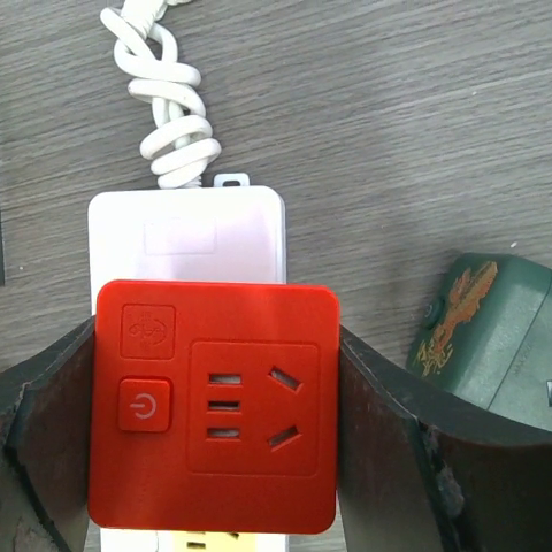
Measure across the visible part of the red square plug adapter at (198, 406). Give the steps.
Physical size: about 5.8 cm
Endpoints: (93, 404), (336, 410)
Size in pixels = sqrt((336 - 93)^2 + (410 - 404)^2) = 243 px
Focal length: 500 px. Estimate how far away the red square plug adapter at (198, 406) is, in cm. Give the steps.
Distance from the camera = focal length * physical size / size in pixels = 500 * 5.8 / 243 = 11.9 cm
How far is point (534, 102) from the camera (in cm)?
20.1
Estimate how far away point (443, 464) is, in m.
0.066
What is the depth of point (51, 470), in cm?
9.8
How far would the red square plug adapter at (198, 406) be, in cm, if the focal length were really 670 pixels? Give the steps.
Distance from the camera = focal length * physical size / size in pixels = 670 * 5.8 / 243 = 16.0 cm
